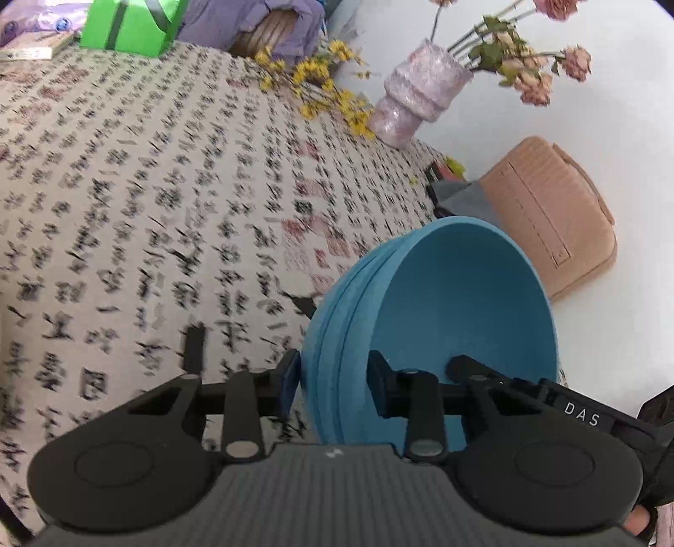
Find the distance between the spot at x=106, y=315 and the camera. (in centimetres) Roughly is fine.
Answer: The camera is 17 centimetres from the spot at x=106, y=315.
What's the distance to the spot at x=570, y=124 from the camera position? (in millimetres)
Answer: Depth: 550 millimetres.
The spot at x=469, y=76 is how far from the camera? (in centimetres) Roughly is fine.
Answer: It's roughly 49 centimetres from the lens.
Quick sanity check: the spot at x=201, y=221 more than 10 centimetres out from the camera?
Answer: yes
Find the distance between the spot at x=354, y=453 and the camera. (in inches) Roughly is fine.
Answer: 2 inches, roughly.
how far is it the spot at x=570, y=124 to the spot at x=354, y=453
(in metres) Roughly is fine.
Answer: roughly 0.87 metres
